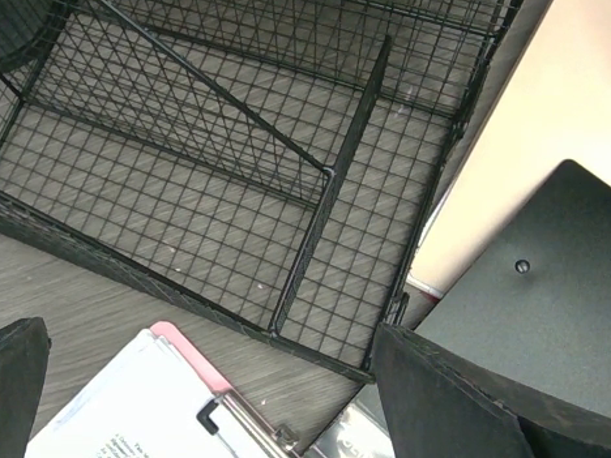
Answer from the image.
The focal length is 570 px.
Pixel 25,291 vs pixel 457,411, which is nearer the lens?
Pixel 457,411.
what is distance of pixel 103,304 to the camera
~35.9 centimeters.
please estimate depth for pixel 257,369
~34.9 centimeters.
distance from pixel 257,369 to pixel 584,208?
~22.2 centimeters.
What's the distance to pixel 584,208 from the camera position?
~37.2 centimeters.
